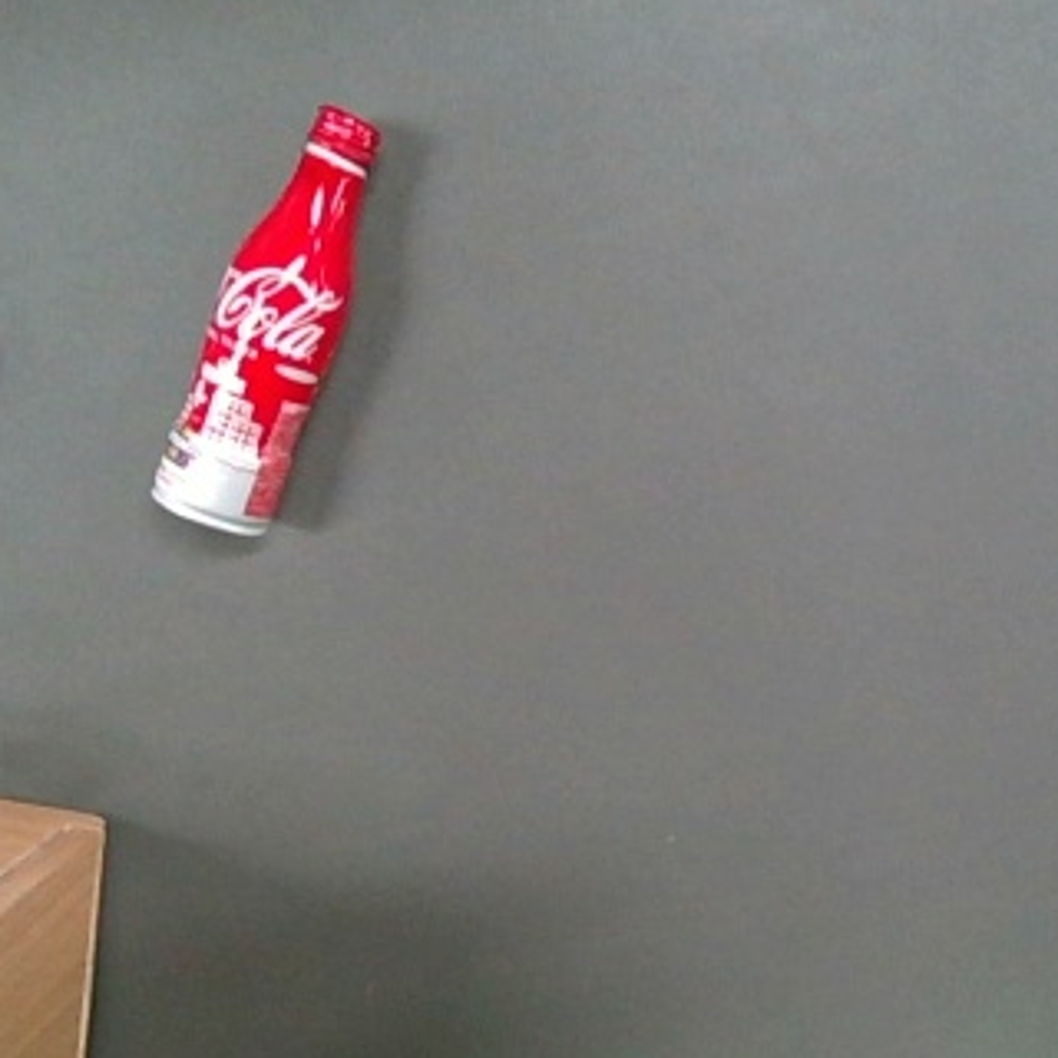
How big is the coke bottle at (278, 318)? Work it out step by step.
True span ≈ 18.8 cm
Edge pixels: (206, 525), (350, 113)
Span in the image = √((350 − 206)² + (525 − 113)²) = 436 px
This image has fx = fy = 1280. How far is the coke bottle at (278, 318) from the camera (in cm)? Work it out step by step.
Distance from the camera = focal length × true span ÷ span in the image = 1280 × 18.8 ÷ 436 = 55.2 cm
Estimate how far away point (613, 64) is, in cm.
57.2
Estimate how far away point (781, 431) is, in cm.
61.8
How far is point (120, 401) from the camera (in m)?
0.596
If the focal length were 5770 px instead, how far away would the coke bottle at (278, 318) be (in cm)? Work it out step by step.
Distance from the camera = focal length × true span ÷ span in the image = 5770 × 18.8 ÷ 436 = 248.8 cm
